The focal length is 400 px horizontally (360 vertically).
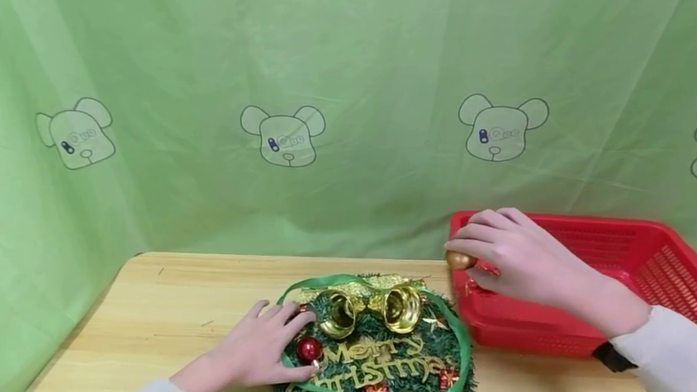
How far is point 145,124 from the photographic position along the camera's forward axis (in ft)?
1.938

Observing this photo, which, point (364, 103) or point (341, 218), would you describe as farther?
point (341, 218)

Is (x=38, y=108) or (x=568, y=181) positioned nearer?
(x=38, y=108)

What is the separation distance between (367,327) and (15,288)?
47.7 centimetres

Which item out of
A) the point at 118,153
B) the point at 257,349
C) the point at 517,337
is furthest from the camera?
the point at 118,153

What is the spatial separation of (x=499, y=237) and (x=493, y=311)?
244 mm

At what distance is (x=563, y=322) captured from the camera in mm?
537

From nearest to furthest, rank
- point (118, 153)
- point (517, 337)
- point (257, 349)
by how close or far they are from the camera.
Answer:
point (257, 349) → point (517, 337) → point (118, 153)

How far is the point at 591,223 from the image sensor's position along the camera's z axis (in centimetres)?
67.5

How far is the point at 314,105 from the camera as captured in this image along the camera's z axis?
1.886 ft

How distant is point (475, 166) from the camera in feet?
2.107

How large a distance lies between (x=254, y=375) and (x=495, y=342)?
0.342 m

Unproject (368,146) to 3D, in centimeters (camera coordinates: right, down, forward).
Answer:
(3.1, -8.4, 62.2)

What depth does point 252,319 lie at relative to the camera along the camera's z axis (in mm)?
520

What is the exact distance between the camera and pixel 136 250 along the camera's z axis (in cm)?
75.6

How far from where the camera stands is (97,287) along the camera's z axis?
65.4 centimetres

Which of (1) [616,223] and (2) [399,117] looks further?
(1) [616,223]

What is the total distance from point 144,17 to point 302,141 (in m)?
0.255

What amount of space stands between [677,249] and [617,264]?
4.01 inches

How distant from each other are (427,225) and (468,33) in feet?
1.160

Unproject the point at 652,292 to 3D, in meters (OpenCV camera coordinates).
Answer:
(0.489, 0.173, 0.637)

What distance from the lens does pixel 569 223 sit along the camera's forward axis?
68.1cm

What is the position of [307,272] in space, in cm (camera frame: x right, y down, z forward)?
(-7.6, 15.7, 72.7)
